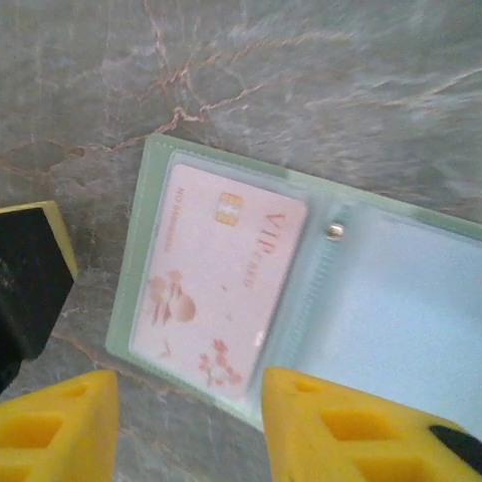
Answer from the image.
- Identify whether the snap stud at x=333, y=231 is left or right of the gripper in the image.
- right
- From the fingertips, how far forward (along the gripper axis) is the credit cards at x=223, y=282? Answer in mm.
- 62 mm
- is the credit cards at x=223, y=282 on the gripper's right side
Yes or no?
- yes
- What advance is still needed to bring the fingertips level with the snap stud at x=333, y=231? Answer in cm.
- 5 cm
